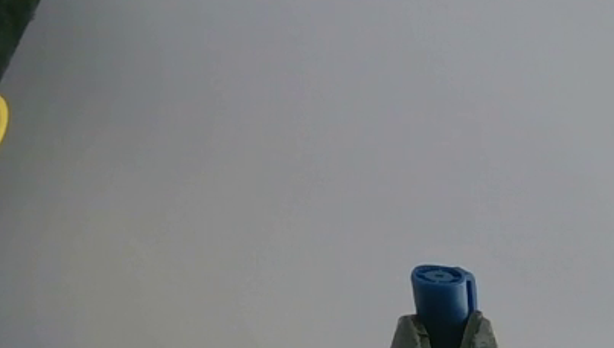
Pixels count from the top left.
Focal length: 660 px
- Say the depth of the surface at (124, 55). Use cm.
- About 83 centimetres
- Depth of the surface at (151, 133) from the viewer (cm)?
- About 81 centimetres
- Give me the depth of the surface at (15, 215). Use cm.
- About 82 centimetres
- Work out how far the surface at (552, 232) is from the camera's viewpoint. Use cm.
- About 74 centimetres
- Work out how far the surface at (456, 234) is from the camera's viewpoint. Use cm.
- About 75 centimetres
- How much distance separates the camera from the surface at (534, 286) (cm)?
- About 73 centimetres
